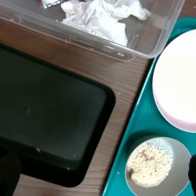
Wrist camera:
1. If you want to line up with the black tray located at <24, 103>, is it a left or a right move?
Left.
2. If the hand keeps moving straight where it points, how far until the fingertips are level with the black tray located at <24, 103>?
20.3 centimeters.
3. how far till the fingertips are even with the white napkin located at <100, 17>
22.5 centimeters.
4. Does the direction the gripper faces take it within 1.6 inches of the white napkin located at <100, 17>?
No.
